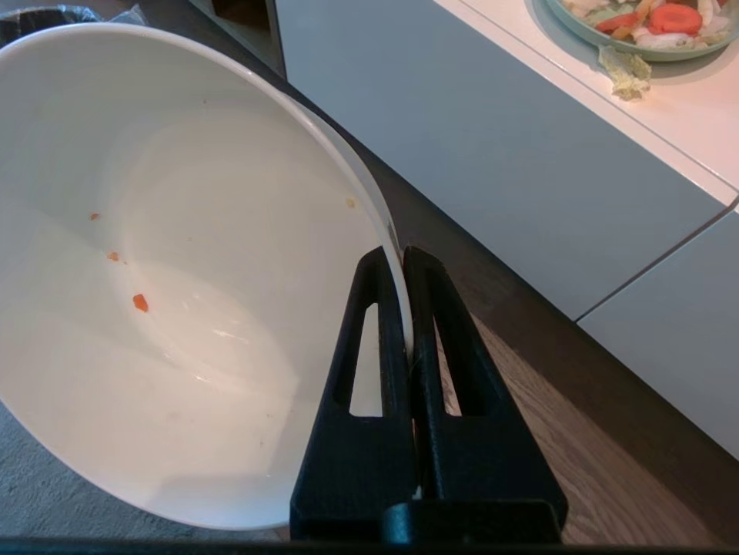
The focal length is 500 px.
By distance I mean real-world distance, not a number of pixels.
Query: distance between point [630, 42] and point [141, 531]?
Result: That's roughly 77.0 cm.
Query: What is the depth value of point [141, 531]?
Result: Looks like 62.8 cm.
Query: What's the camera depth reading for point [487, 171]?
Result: It's about 58.4 cm away.
